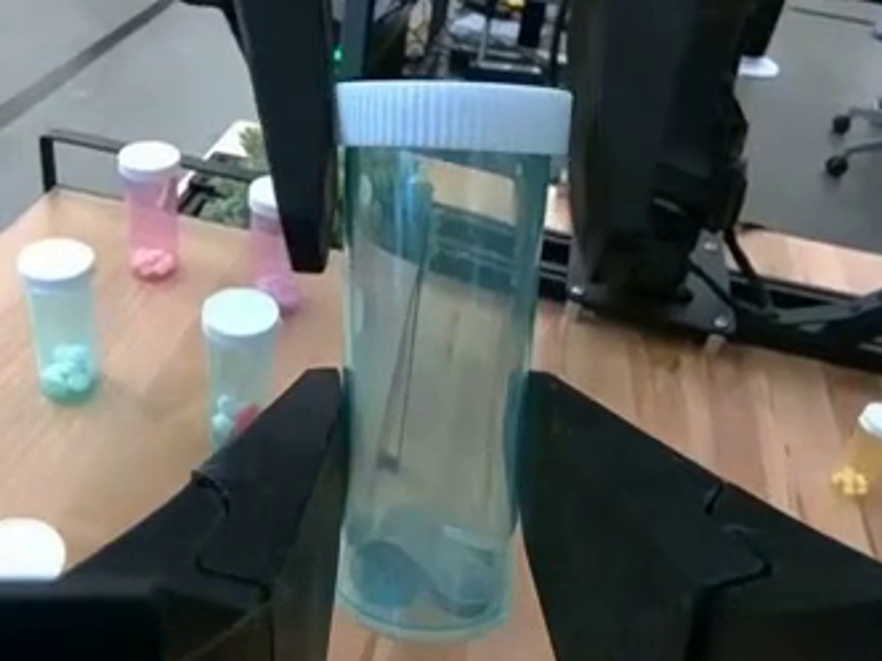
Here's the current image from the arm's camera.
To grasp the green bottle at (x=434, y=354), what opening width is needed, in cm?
2.2 centimetres
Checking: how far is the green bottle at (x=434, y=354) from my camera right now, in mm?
98 millimetres
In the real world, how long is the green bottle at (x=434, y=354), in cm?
6.5 centimetres
